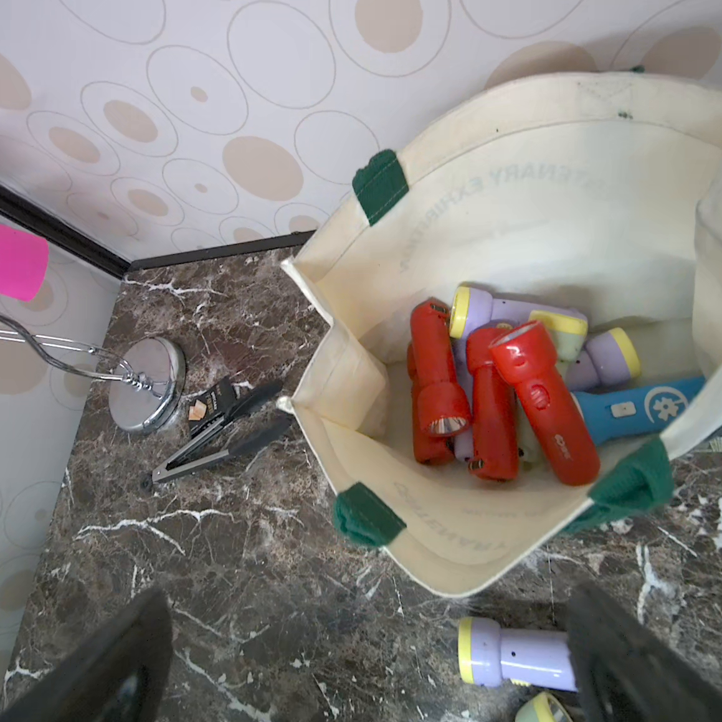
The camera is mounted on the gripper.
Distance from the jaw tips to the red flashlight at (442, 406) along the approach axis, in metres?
roughly 0.247 metres
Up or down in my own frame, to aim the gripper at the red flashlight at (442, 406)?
down
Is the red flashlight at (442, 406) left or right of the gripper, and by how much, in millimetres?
right 62 millimetres
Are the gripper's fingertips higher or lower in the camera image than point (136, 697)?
higher
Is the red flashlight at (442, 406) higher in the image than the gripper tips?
yes
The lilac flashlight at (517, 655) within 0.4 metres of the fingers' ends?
yes
